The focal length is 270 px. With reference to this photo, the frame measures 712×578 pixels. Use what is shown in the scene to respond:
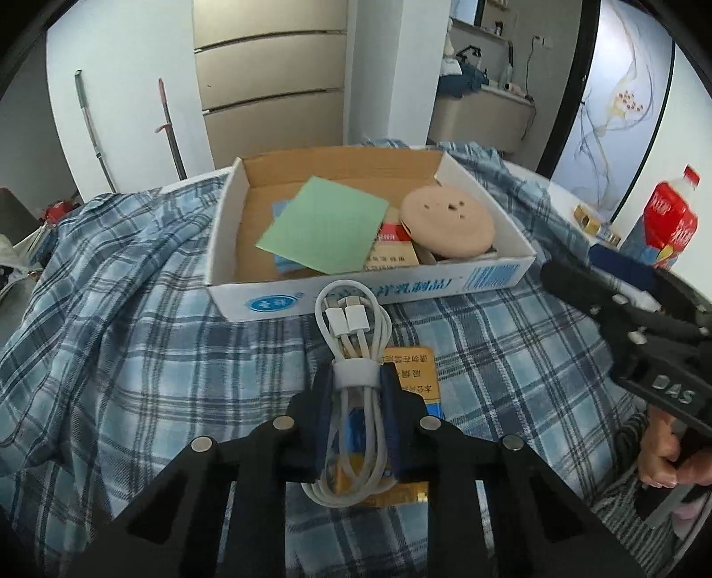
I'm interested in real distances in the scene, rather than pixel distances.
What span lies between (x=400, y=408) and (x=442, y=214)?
6.56 inches

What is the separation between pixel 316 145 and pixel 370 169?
2.759 ft

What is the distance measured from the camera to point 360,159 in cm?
27.9

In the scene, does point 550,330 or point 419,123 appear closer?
point 550,330

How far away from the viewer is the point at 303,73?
0.705 metres

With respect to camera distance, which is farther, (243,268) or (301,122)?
(301,122)

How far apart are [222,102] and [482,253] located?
3.211 ft

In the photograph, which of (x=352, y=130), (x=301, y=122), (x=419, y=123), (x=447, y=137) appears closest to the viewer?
(x=301, y=122)

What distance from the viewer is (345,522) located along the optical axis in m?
0.108

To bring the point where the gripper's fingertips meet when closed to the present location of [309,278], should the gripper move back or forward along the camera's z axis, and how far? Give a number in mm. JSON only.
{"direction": "forward", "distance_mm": 21}

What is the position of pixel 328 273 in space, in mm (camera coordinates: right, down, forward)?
(-17, -16, 168)

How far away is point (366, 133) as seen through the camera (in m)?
1.298

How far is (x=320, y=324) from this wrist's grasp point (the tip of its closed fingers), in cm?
3.0

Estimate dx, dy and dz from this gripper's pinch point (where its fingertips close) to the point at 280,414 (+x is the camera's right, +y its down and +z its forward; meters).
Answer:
(-0.040, 0.026, 0.003)

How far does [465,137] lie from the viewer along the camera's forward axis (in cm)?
125.2

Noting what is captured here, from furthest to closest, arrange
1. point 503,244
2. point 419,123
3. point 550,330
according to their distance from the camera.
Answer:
point 419,123 → point 503,244 → point 550,330

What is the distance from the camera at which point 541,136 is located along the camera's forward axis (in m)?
1.327

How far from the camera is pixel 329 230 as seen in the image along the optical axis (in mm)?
188

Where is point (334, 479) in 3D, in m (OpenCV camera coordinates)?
(-0.011, 0.094, 0.121)

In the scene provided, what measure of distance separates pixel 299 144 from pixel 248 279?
0.957m

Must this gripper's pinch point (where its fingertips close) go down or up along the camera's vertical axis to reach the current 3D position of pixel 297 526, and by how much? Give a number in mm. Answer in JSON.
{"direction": "down", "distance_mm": 81}

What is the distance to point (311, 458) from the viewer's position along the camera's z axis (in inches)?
2.58

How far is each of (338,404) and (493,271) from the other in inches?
5.91

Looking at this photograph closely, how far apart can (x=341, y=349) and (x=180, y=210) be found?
25.7 centimetres

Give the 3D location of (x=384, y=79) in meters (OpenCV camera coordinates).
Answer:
(0.130, -1.017, 0.954)

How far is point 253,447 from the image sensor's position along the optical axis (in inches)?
2.44

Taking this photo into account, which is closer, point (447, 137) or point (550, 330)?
point (550, 330)
